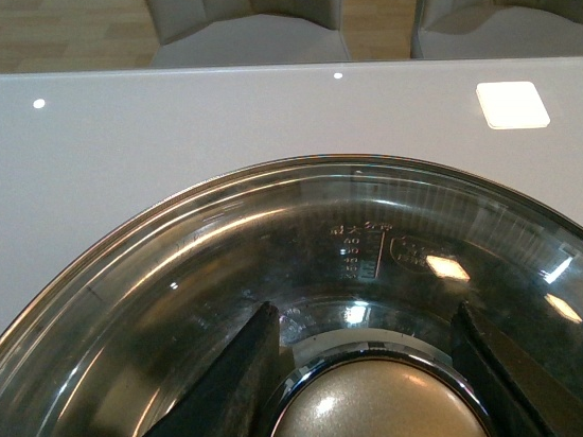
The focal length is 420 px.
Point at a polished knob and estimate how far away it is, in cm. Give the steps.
Pixel: (374, 424)
Edges: (281, 417), (476, 417)
Span in pixels = 476 - 281 = 195 px
Real span ≈ 3.5 cm
Distance from the camera = focal length · real span / span in pixels = 420 · 3.5 / 195 = 7.5 cm
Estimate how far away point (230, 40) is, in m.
1.023
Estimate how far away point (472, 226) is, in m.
0.177
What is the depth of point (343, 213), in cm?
18.2
